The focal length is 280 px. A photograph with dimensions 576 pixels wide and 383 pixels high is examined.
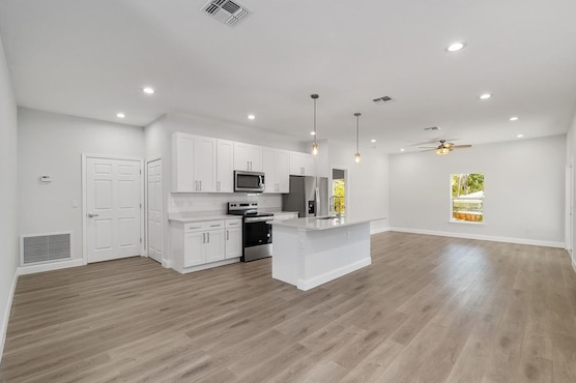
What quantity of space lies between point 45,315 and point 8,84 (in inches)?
107

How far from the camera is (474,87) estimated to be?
3733 mm

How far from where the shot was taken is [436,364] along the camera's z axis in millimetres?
2214

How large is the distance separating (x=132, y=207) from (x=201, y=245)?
2.07 m

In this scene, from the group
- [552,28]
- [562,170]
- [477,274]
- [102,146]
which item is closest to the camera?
[552,28]

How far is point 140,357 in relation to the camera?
2.39 m

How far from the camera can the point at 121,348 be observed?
254cm

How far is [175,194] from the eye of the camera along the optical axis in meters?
5.32

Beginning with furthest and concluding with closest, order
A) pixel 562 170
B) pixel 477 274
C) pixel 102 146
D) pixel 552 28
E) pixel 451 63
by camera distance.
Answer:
pixel 562 170, pixel 102 146, pixel 477 274, pixel 451 63, pixel 552 28

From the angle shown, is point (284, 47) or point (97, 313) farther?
point (97, 313)

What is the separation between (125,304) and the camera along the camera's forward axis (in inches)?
138

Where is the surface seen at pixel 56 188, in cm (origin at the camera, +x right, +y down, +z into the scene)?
(-411, -4, 519)

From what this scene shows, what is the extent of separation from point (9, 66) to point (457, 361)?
539 cm

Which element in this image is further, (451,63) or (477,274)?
(477,274)

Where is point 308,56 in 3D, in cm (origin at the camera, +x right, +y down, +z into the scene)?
(21, -140, 296)

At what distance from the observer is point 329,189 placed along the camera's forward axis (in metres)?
7.40

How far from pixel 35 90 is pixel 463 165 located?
9657 millimetres

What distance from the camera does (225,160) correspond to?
5.63 metres

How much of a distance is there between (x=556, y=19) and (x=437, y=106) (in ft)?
7.36

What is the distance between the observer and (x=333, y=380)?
80.7 inches

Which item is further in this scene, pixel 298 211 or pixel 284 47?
pixel 298 211

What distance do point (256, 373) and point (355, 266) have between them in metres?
3.04

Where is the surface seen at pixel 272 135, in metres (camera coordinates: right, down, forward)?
(-0.35, -1.34, 6.79)
